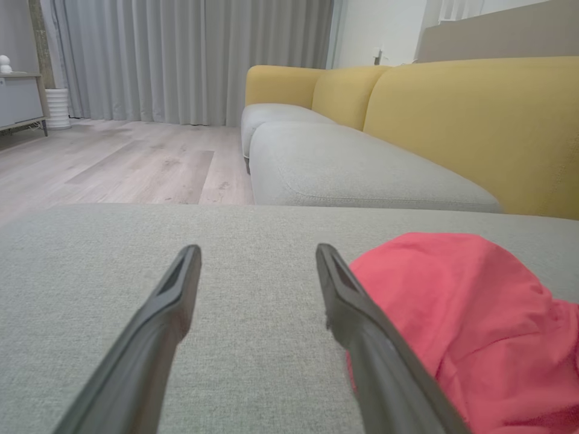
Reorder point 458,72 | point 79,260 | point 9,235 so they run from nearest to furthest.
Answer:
1. point 79,260
2. point 9,235
3. point 458,72

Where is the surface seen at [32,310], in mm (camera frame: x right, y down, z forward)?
(-208, 75, 210)

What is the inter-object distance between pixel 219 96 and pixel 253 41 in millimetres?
685

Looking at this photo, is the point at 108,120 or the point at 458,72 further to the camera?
the point at 108,120

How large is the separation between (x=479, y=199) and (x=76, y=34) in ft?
12.893

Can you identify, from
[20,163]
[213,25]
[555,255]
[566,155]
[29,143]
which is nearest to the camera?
[555,255]

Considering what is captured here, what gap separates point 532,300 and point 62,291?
0.379 meters

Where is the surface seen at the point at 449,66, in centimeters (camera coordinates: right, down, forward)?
(56.6, -53.7, 112.4)

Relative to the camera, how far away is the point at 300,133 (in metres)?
1.215

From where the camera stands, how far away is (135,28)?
116.86 inches

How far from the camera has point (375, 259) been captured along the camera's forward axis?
0.273 metres

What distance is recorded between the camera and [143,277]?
0.260m

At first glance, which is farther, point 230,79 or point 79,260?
point 230,79

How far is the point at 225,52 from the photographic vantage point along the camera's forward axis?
3.231 meters

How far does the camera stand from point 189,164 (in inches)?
75.80

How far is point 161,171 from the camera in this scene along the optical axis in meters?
1.721

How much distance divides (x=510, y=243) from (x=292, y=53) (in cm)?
351.1

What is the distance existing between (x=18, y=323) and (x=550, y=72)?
3.525ft

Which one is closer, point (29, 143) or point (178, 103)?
point (29, 143)

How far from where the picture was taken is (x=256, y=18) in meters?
3.164

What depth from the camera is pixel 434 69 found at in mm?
1193

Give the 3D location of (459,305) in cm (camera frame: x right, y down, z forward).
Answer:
(11.2, 5.9, 20.3)

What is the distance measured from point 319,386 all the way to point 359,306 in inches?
5.52
